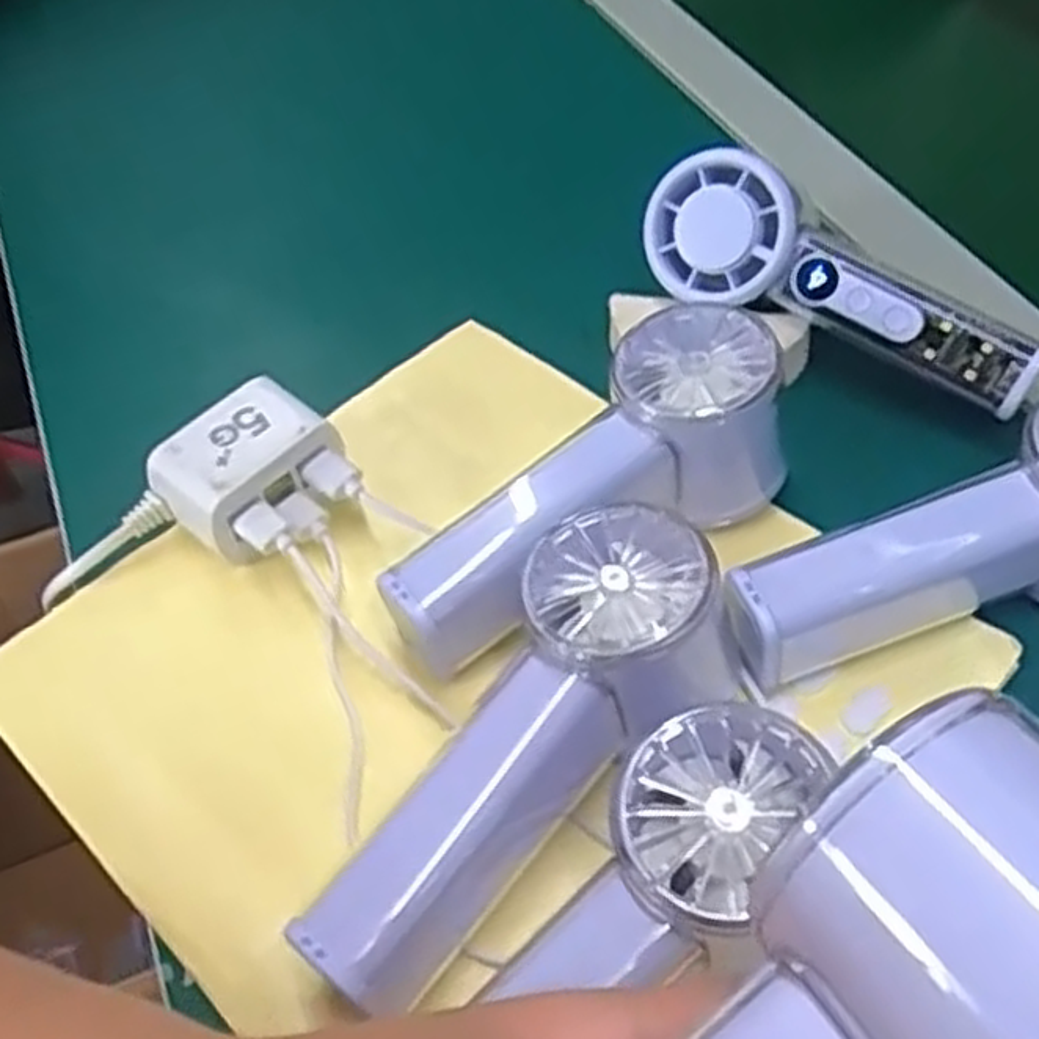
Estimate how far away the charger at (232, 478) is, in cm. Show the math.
Endpoints: (296, 396), (188, 532)
Real size ~ 6.3 cm
Apparent size = sqrt((296 - 188)**2 + (532 - 396)**2) = 174 px
Focal length ~ 1100 px
Depth = focal length * real size / apparent size = 1100 * 6.3 / 174 = 39.8 cm
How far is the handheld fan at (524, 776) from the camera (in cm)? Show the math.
Endpoints: (295, 948), (709, 543)
Real size ~ 16.1 cm
Apparent size = sqrt((709 - 295)**2 + (948 - 543)**2) = 579 px
Depth = focal length * real size / apparent size = 1100 * 16.1 / 579 = 30.6 cm
